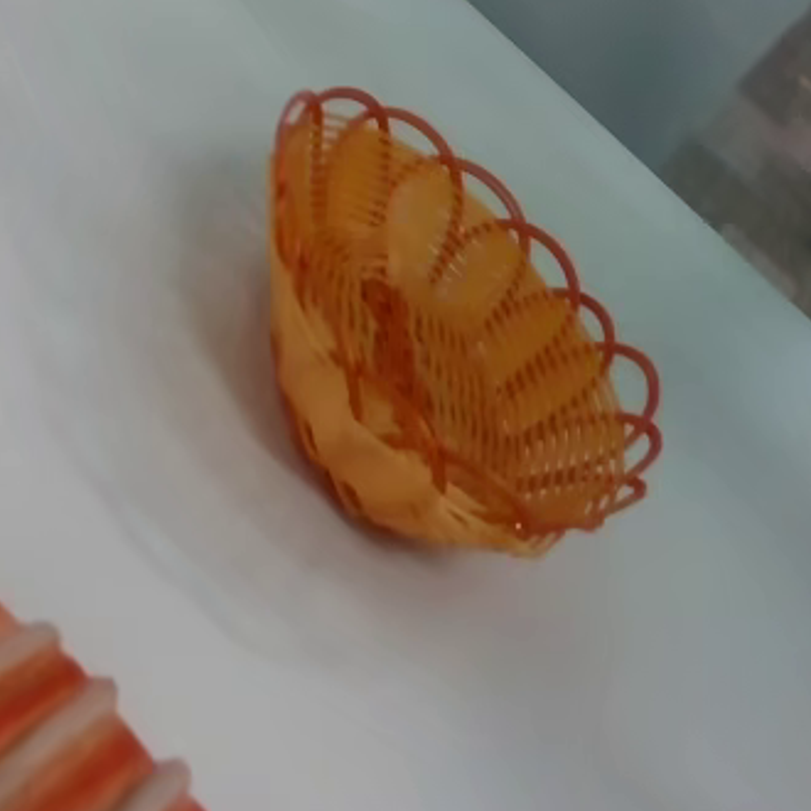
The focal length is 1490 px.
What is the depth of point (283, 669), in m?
0.330
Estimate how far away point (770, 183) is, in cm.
306.9
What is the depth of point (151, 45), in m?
0.510
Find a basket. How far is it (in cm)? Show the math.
Pixel: (448, 374)
Opposite edges: (275, 150), (571, 530)
Span in pixels = √((571 - 275)² + (530 - 150)²) = 482 px
True span ≈ 12.9 cm
Depth = focal length × true span / span in pixels = 1490 × 12.9 / 482 = 39.9 cm
